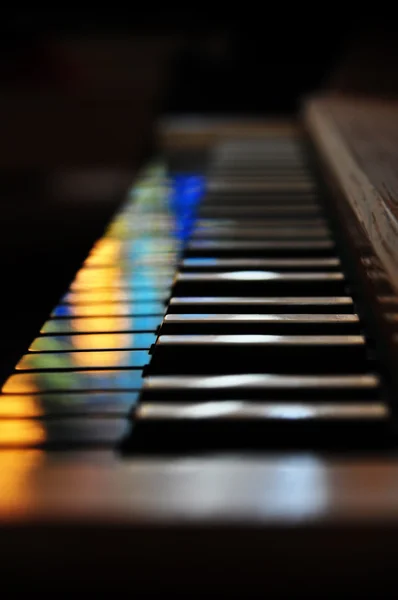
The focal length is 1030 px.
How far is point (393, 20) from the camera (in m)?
0.99
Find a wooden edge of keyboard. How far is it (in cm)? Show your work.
Pixel: (218, 130)
Opposite edges: (157, 134), (299, 126)
Span in the image = sqrt((299 - 157)**2 + (134 - 126)**2) = 142 px
Physical span ~ 13.4 cm
Distance = focal length * physical span / span in the image = 1030 * 13.4 / 142 = 97.2 cm
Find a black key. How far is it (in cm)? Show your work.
Pixel: (263, 388)
Opposite edges: (141, 390), (379, 386)
Span in the image = sqrt((379 - 141)**2 + (390 - 386)**2) = 238 px
Physical span ~ 9.5 cm
Distance = focal length * physical span / span in the image = 1030 * 9.5 / 238 = 41.1 cm
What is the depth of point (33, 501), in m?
0.34
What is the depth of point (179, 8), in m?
1.03
